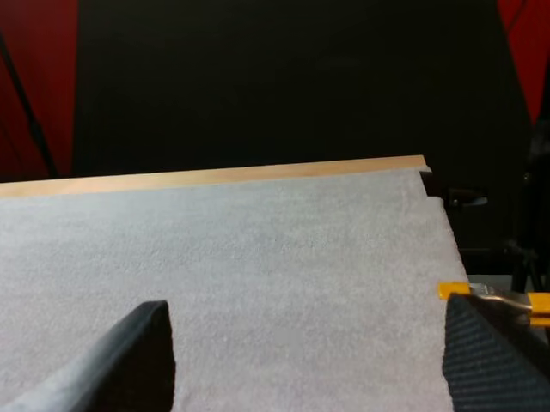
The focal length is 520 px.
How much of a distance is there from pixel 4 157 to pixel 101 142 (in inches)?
9.95

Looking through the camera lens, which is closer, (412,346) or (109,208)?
(412,346)

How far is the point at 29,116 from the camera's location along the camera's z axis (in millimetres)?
1374

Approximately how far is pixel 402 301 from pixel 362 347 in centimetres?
8.3

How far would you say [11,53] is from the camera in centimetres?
134.6

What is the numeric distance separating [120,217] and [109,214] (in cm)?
2.4

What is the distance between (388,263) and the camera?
2.213 feet

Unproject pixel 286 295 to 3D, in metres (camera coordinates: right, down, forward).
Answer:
(0.007, 0.101, 0.646)

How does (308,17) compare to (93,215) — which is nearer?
(93,215)

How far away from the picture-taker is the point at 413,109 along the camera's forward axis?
4.494ft

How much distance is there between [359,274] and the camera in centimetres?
66.4

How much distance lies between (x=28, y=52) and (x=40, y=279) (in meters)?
0.864

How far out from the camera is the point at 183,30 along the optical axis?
131.2cm

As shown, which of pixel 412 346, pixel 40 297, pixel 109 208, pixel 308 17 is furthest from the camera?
pixel 308 17

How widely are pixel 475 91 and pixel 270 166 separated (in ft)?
2.337

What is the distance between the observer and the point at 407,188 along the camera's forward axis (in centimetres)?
80.7

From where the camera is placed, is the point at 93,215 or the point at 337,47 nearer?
the point at 93,215

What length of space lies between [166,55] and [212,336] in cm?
94.4

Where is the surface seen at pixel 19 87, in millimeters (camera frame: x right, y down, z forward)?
(-662, -319, 1334)

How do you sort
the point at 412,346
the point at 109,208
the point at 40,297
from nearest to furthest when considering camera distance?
the point at 412,346, the point at 40,297, the point at 109,208

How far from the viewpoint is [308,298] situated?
2.097ft

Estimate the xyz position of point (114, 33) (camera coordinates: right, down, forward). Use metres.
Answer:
(-0.416, -0.454, 1.320)

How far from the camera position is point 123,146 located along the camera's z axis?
1.481 meters
